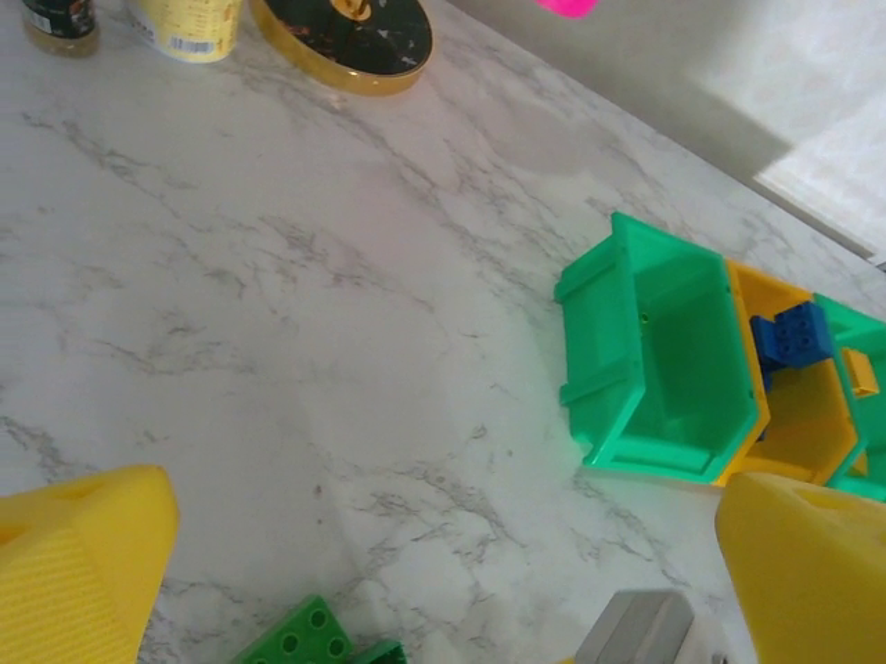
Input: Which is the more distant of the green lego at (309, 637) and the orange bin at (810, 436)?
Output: The orange bin is further.
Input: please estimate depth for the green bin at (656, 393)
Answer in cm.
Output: The camera is 45.8 centimeters from the green bin at (656, 393).
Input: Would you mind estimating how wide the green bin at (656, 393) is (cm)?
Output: I'd estimate 12.9 centimeters.
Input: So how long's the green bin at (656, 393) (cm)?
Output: Around 18.5 centimeters, longest side.
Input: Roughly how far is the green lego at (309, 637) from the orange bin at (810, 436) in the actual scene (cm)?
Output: It comes to 42.9 centimeters.
